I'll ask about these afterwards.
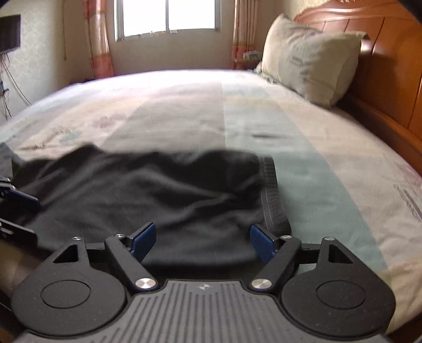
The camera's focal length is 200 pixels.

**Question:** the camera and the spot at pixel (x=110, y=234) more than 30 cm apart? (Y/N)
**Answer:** N.

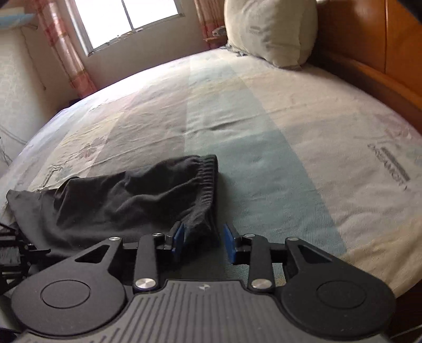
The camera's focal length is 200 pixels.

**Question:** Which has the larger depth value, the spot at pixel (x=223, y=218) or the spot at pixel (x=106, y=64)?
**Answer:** The spot at pixel (x=106, y=64).

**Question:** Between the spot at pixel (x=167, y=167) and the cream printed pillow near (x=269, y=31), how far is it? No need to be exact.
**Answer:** Around 62 cm.

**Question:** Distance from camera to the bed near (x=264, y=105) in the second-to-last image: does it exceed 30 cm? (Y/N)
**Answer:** Y.

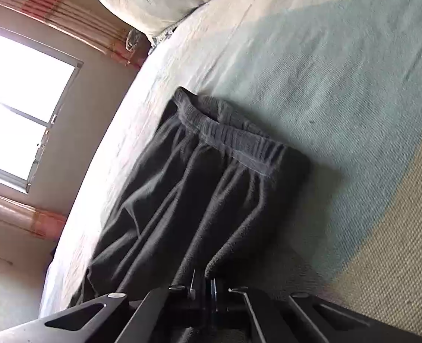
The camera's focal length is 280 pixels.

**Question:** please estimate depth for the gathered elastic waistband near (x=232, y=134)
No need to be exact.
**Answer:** Around 20 cm.

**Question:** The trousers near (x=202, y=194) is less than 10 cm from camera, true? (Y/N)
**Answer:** N.

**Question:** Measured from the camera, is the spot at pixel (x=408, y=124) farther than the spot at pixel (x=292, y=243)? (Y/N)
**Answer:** N.

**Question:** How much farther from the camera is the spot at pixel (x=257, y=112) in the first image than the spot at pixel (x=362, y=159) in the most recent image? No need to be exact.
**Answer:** 36 cm.

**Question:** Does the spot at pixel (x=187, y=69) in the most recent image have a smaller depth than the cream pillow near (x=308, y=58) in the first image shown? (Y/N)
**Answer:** Y.

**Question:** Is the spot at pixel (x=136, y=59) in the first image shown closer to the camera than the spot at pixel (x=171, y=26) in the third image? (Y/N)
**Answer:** N.

